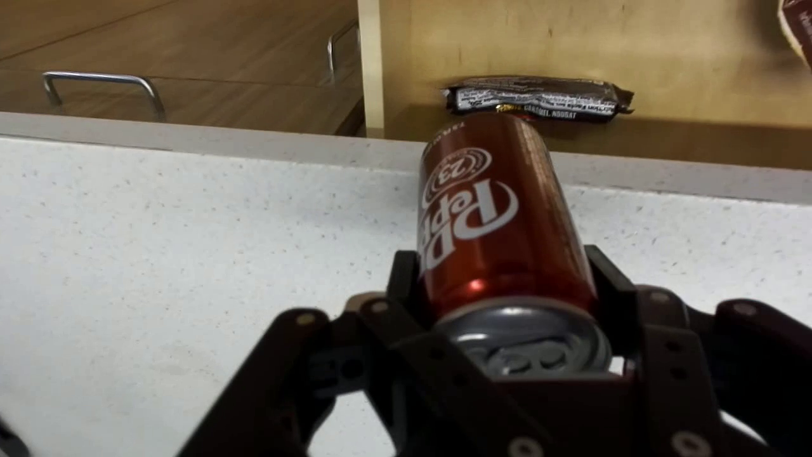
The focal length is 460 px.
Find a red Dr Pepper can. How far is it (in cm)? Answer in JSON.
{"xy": [505, 277], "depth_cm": 12.5}
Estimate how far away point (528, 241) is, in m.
0.133
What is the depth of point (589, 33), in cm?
32.9
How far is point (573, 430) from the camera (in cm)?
8.1
